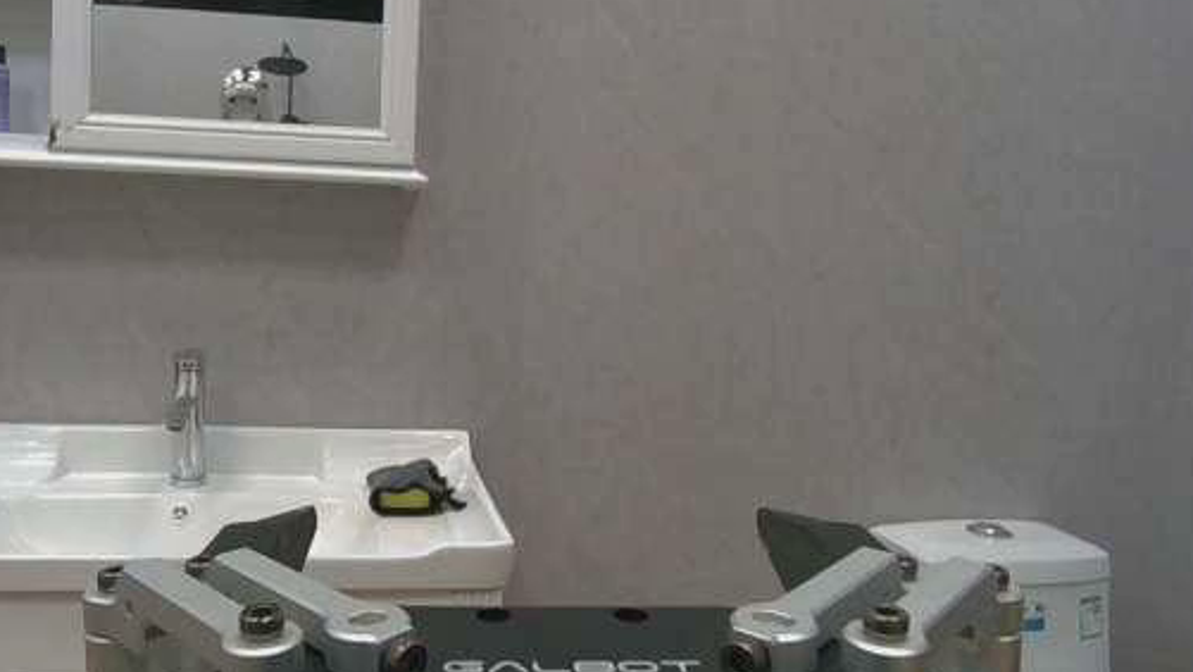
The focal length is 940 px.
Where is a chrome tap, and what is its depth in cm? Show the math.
Pixel: (184, 411)
Edges: (183, 351), (186, 484)
Apparent span = √((186 − 183)² + (484 − 351)²) = 133 px
Physical span ≈ 18.8 cm
Depth = focal length × physical span ÷ apparent span = 940 × 18.8 ÷ 133 = 132.9 cm
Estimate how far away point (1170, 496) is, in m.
1.644
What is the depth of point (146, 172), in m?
1.334
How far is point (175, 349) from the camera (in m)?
1.360
